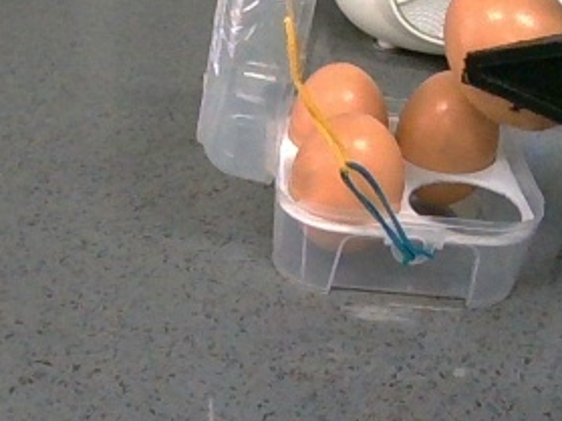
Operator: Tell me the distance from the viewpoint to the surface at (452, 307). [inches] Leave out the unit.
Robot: 12.1
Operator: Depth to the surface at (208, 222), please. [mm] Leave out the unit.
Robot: 339
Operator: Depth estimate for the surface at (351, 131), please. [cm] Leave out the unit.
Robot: 28.8
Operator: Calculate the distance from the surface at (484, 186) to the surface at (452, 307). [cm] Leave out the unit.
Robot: 4.9
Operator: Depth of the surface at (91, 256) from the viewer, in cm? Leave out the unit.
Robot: 31.1
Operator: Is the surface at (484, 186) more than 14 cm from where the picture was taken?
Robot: Yes
